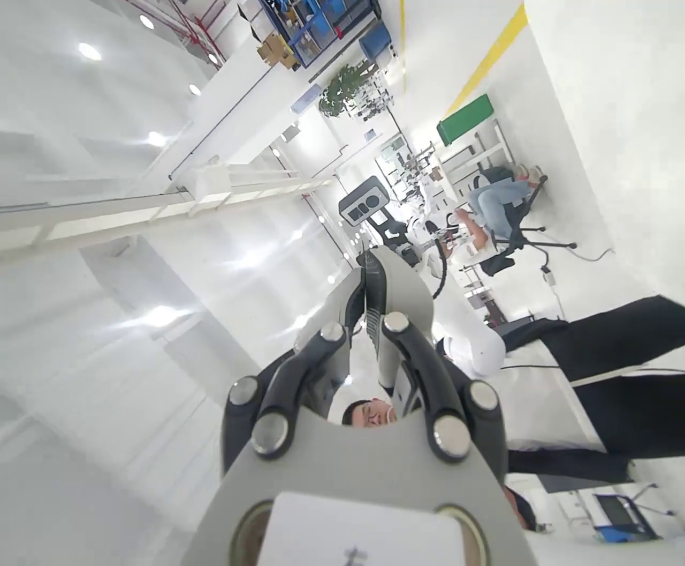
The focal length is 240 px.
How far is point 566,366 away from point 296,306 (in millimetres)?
5928

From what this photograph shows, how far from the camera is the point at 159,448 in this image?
3.69 metres

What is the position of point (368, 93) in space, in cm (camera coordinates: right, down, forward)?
(13.9, -402.8, 559.6)

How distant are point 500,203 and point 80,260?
569.9cm

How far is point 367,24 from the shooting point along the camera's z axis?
13.672ft

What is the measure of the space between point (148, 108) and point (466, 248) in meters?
5.81

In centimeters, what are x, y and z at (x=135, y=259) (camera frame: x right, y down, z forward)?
(-411.5, -9.1, 431.1)

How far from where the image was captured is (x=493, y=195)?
2.08 m

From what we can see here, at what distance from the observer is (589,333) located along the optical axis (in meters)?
0.74

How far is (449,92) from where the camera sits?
10.253 feet

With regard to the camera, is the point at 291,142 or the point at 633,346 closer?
the point at 633,346

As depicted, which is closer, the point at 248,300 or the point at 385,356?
the point at 385,356

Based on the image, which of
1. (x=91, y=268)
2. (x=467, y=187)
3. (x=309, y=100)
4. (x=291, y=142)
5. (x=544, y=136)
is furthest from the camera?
(x=291, y=142)

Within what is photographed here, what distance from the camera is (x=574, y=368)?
2.360ft

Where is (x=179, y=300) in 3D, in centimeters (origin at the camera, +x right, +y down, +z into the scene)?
(-343.4, 67.7, 444.8)

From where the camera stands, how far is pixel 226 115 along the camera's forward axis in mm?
4675

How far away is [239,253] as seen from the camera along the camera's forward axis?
544.3cm

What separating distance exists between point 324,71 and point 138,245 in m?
4.60

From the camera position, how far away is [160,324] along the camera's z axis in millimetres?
4137

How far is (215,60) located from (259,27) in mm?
2202

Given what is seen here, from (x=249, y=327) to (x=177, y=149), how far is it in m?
3.92

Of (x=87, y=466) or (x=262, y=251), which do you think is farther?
(x=262, y=251)

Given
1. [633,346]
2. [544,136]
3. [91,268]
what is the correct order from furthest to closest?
[91,268] → [544,136] → [633,346]
